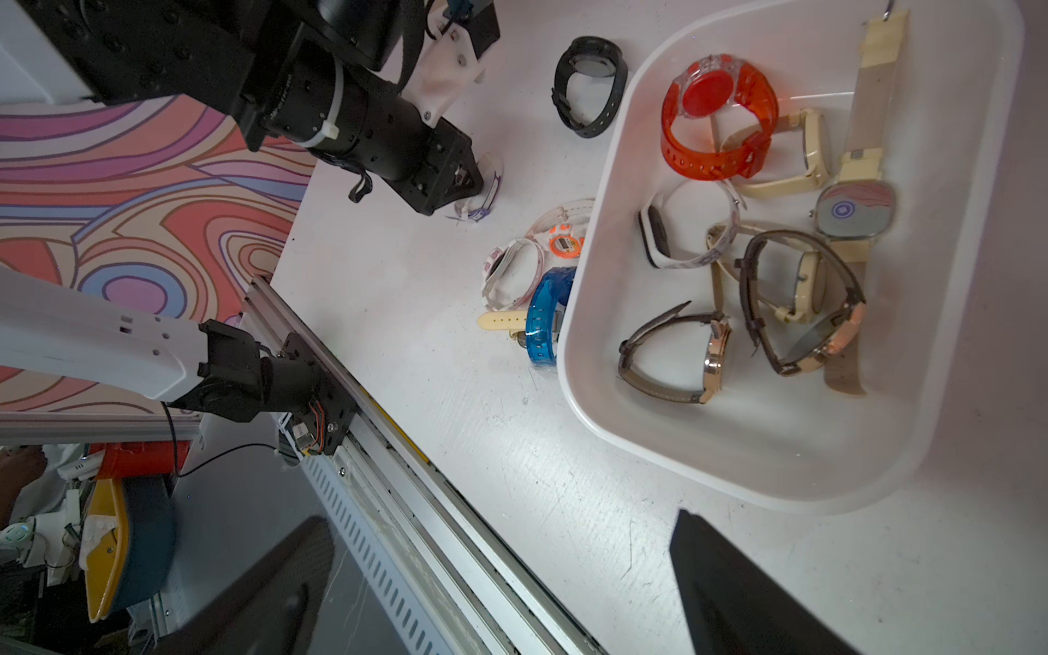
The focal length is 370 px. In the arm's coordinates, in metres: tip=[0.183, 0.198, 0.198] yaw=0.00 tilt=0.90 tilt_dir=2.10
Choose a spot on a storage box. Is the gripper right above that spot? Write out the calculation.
Storage box: pixel (766, 442)
Where the gripper would land: (659, 477)
Gap right in the picture ≈ 0.063 m
Gap up in the picture ≈ 0.022 m
Picture right, in the arm's axes = (cos(yaw), sin(yaw)) = (cos(0.00), sin(0.00)) = (1.000, 0.000)
Picture up, in the arm's axes = (-sin(yaw), cos(yaw)) = (0.000, 1.000)
Move = gap right · picture right + gap up · picture up = 0.063 · (1.000, 0.000) + 0.022 · (0.000, 1.000) = (0.063, 0.022) m
Target = tip + move = (0.183, 0.198) + (0.063, 0.022) = (0.246, 0.220) m
Length of the move = √(0.063² + 0.022²) = 0.067 m
Lined up (within 0.02 m)? 0.067 ≥ 0.02, so no
